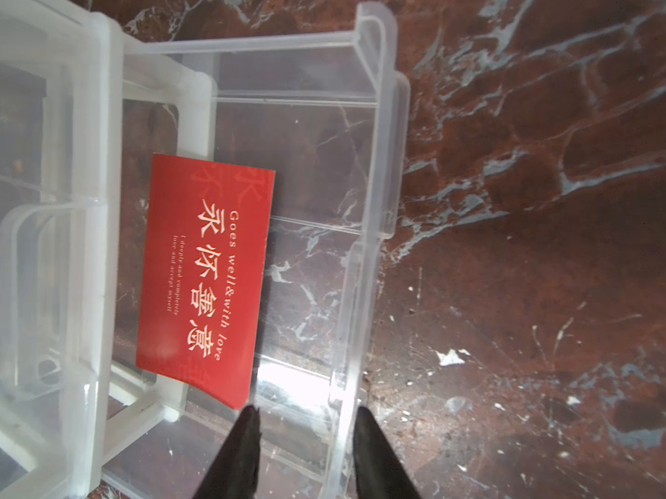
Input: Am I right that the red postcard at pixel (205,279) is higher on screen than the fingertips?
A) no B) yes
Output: B
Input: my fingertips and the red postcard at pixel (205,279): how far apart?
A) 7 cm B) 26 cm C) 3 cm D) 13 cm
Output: D
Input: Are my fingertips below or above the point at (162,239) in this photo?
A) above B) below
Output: B
